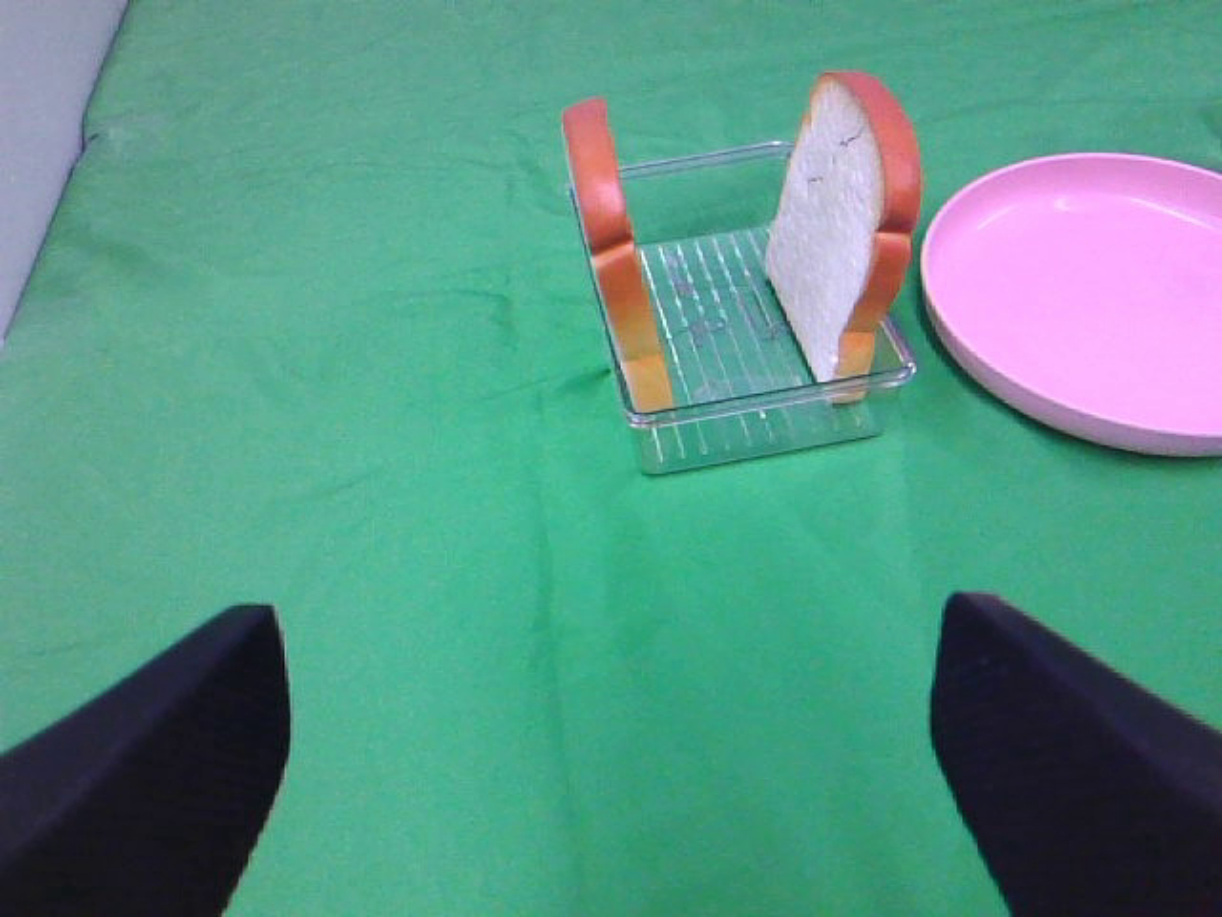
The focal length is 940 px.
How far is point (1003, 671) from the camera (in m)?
0.102
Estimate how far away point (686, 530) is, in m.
0.429
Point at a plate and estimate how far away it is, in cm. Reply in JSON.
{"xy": [1072, 268], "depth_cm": 51.4}
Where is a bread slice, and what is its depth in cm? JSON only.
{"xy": [837, 258], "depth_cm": 43.8}
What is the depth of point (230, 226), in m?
0.608
